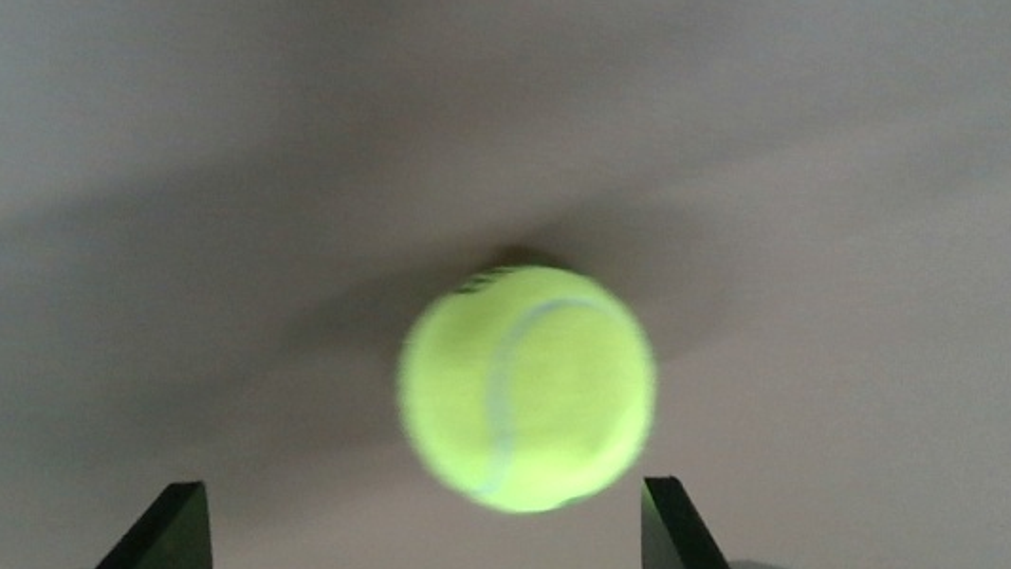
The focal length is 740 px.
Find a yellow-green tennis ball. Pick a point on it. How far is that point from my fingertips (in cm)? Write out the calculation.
Where the fingertips would meet: at (426, 494), depth ≈ 16.4 cm
Yellow-green tennis ball: at (528, 367), depth ≈ 18.5 cm
Ahead = object depth - fingertip depth = 18.5 - 16.4 = 2.1 cm
Right of the fingertips ≈ 2.4 cm
Down from the fingertips ≈ -2.4 cm
Straight-line distance = √(ahead² + right² + down²) = √(2.1² + 2.4² + (-2.4)²) = 4.0 cm
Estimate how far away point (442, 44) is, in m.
0.189
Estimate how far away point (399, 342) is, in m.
0.239
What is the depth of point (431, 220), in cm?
21.6
